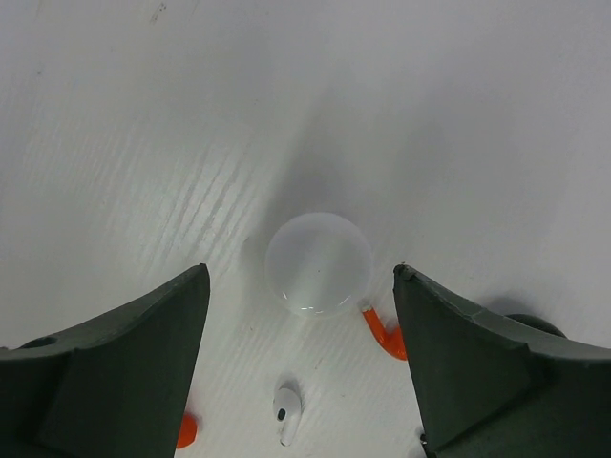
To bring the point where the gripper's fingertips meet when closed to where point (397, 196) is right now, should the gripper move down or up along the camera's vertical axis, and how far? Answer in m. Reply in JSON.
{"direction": "up", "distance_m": 0.033}

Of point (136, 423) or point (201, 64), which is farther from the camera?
point (201, 64)

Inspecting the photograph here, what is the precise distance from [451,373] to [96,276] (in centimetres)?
17.0

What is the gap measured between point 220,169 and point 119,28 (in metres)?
0.078

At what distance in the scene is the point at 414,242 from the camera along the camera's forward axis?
7.11 inches

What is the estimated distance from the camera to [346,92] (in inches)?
6.76

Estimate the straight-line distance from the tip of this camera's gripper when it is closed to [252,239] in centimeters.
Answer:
4.2

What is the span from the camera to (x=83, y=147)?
177mm

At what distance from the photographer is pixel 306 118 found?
174mm

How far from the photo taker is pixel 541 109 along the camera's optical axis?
17.1cm

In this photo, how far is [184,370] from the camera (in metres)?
0.117

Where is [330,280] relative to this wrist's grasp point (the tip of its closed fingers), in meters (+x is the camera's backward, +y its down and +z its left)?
(-0.034, 0.008, -0.014)

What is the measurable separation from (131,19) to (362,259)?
0.155m

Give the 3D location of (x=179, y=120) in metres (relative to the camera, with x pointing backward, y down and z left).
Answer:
(-0.175, -0.052, 0.059)

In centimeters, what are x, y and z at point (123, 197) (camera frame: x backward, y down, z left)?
(-18.0, -1.6, 8.8)

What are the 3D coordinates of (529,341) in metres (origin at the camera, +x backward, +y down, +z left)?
(-0.075, 0.023, -0.046)

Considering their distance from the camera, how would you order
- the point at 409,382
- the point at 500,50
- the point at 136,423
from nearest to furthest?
the point at 136,423 → the point at 500,50 → the point at 409,382

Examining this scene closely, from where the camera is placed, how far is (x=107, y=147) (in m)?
0.177

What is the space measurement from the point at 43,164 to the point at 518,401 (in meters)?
0.209

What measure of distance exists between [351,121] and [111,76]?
11.4 centimetres

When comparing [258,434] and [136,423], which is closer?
[136,423]

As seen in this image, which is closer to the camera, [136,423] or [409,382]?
[136,423]

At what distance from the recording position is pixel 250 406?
0.636 feet

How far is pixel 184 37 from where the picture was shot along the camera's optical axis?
0.170 m

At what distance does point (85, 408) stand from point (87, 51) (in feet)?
0.553

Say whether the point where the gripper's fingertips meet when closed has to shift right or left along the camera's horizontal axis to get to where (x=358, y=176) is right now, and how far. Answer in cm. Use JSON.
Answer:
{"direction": "right", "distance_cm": 2.7}

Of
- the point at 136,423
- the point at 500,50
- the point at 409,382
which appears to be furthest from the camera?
the point at 409,382
